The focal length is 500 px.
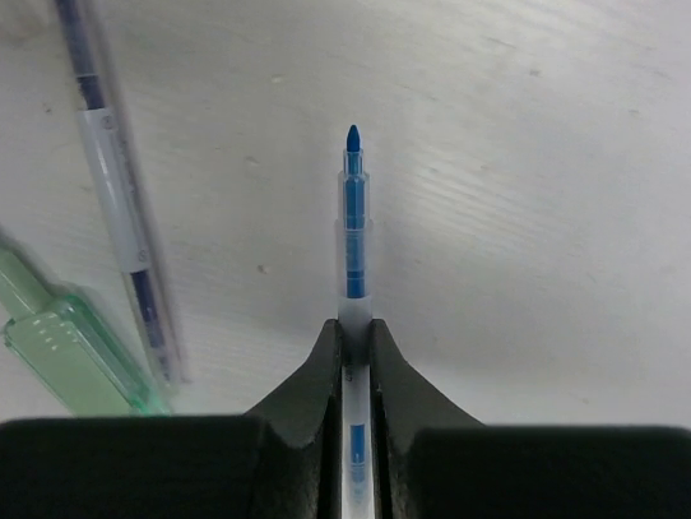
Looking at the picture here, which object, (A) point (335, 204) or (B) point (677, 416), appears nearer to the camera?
(A) point (335, 204)

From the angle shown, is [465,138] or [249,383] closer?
[465,138]

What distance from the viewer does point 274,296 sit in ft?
0.551

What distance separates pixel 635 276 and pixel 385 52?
0.375 feet

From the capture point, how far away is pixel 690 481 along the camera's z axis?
3.1cm

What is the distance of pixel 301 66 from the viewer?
0.137 meters

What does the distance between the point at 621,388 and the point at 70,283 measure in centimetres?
20.3

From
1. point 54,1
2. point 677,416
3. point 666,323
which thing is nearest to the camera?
point 54,1

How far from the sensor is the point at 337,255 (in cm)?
16.2

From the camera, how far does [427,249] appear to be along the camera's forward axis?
0.533 feet

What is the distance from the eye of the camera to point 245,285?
0.165 m

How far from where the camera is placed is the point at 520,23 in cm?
13.4

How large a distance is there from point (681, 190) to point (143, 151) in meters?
0.167

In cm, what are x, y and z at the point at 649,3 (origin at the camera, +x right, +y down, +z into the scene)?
(8.3, -7.0, 13.2)

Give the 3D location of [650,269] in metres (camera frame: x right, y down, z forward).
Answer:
(0.106, 0.004, 0.169)

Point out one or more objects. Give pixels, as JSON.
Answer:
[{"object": "blue pen", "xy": [353, 223]}]

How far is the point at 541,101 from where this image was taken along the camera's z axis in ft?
0.469

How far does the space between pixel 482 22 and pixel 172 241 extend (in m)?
0.110
